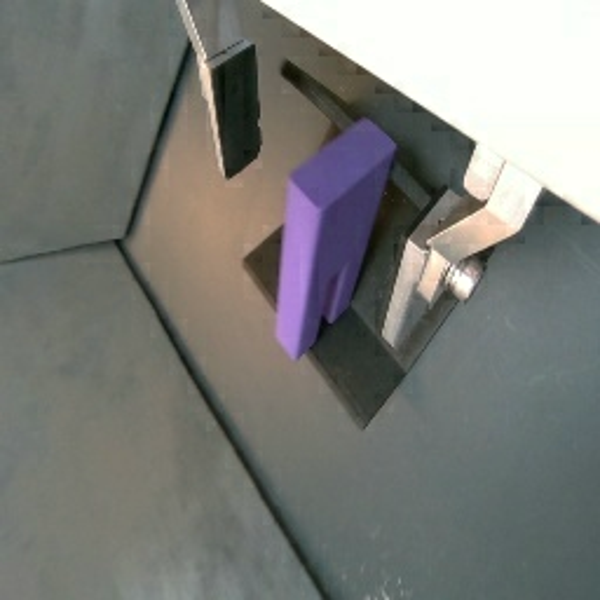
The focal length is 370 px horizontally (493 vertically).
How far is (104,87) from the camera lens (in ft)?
1.069

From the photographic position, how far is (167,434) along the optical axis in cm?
32.6

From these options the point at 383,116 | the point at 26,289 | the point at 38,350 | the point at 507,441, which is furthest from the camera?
the point at 26,289

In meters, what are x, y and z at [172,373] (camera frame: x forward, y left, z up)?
(0.346, 0.114, -0.053)

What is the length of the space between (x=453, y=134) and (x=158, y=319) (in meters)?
0.291

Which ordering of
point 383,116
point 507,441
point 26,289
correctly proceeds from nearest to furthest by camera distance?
1. point 507,441
2. point 383,116
3. point 26,289

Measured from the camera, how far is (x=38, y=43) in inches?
12.15

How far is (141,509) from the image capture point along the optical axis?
0.304 metres

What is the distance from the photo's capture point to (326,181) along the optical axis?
0.154 meters

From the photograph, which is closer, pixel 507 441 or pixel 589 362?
pixel 589 362

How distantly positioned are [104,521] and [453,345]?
0.292 meters

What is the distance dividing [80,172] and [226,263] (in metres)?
0.170

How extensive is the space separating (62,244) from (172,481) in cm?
23.0

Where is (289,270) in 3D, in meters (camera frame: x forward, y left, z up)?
(0.185, 0.002, 0.011)

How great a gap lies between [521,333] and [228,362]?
22.6 centimetres

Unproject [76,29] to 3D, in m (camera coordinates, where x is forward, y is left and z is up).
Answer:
(0.305, 0.183, 0.171)

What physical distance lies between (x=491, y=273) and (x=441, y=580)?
6.08 inches

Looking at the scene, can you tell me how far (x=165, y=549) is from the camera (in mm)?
294

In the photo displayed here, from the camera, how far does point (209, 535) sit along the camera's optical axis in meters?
0.297

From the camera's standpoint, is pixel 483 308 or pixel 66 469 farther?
pixel 66 469

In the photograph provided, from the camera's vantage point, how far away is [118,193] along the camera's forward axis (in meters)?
0.368

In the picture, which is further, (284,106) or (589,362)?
(284,106)

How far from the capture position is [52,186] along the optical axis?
36.1 centimetres
